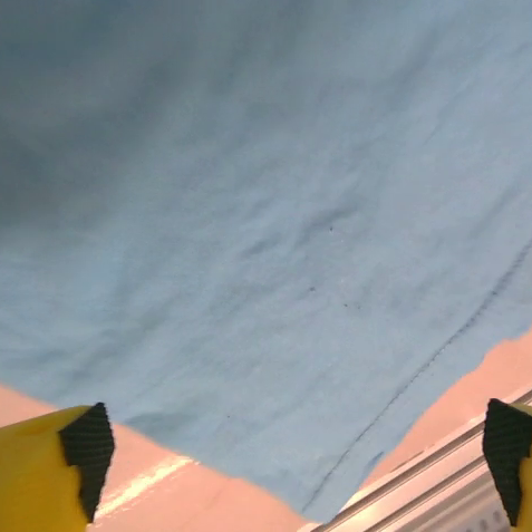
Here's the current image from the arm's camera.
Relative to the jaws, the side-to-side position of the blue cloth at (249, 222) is 1.5 centimetres to the left.
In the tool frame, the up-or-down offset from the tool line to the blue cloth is 2.0 centimetres up.
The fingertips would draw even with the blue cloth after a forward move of 7.1 centimetres.
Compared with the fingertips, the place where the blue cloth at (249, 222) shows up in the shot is higher.
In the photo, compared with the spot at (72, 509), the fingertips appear higher.
